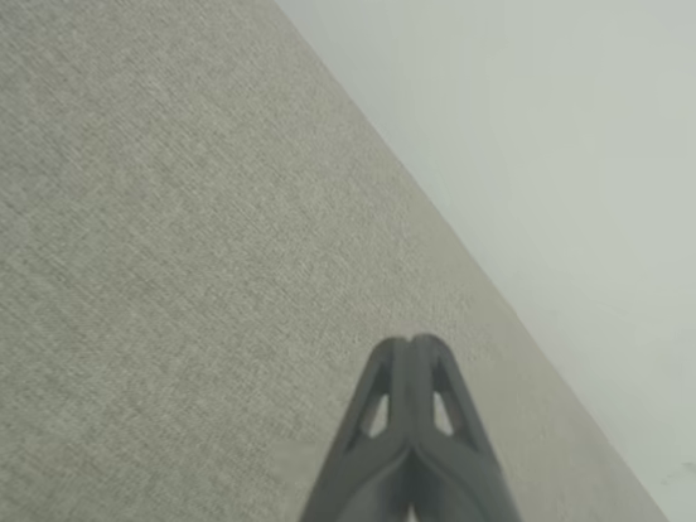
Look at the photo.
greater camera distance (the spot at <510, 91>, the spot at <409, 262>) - the spot at <510, 91>
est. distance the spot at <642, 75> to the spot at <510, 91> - 4.8 inches
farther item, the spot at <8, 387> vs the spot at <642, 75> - the spot at <642, 75>
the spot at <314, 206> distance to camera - 12.4 inches
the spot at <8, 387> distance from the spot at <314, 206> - 6.9 inches
